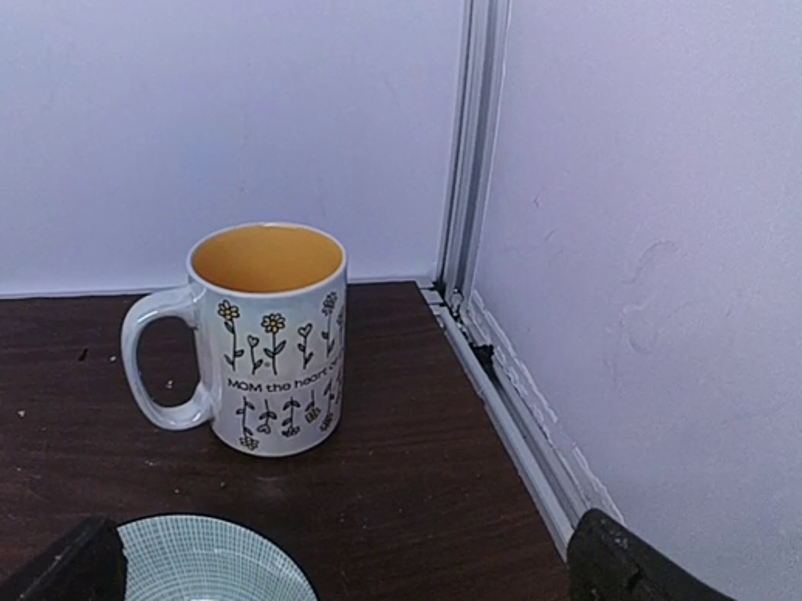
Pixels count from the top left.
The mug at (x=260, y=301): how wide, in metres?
0.118

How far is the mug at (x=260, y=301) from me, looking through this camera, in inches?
9.7

